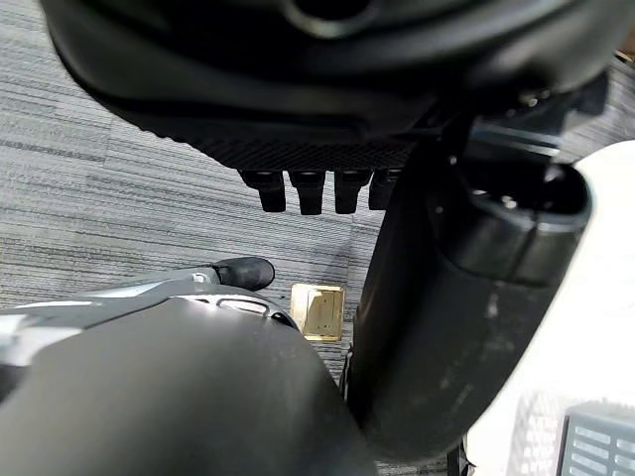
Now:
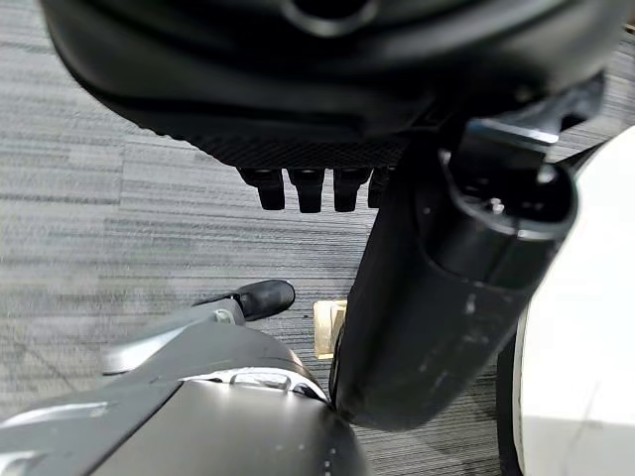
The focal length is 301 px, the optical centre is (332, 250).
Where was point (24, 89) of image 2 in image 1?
[18, 32]
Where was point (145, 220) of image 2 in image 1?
[129, 181]
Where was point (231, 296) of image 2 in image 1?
[210, 266]
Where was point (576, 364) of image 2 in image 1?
[527, 359]
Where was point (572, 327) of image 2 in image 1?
hidden
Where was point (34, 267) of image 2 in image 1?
[9, 215]
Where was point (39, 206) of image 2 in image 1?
[20, 154]
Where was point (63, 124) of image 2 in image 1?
[55, 72]
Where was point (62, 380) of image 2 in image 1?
hidden
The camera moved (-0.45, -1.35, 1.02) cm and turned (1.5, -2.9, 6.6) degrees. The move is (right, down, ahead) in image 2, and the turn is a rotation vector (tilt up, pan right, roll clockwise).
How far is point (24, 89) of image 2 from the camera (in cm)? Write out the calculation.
Match in image 1: (18, 32)
Lens distortion: too large to triangulate
Depth: about 53.6 cm
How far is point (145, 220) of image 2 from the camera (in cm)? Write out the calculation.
Match in image 1: (129, 181)
Lens distortion: small
Without the rotation = (129, 181) rotated by (-1.5, 2.9, -6.6) degrees = (145, 213)
Shift in y = 213 - 220 = -7 px, too small to triangulate
Depth: about 55.4 cm
